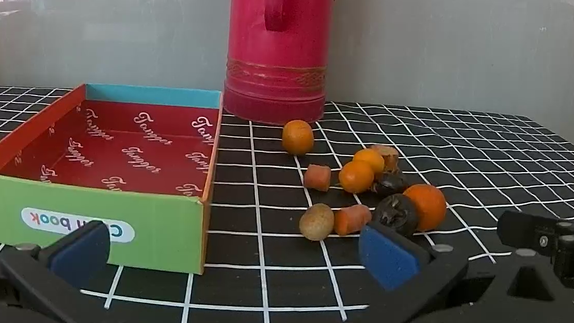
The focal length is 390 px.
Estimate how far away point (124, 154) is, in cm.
38.4
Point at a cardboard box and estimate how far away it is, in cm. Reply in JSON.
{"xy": [129, 157], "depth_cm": 37.8}
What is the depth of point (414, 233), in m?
0.282
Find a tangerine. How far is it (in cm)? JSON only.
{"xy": [430, 201], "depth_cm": 27.8}
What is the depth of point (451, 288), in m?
0.076
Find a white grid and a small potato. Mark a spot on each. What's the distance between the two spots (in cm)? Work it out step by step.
White grid: pixel (362, 124), depth ≈ 52.9 cm
Small potato: pixel (318, 220), depth ≈ 26.8 cm
Offset in the image plane ≈ 14.1 cm
Depth offset = 52.9 − 26.8 = 26.1 cm
Total distance = √(offset in the image plane² + depth offset²) = √(14.1² + 26.1²) = 29.7 cm
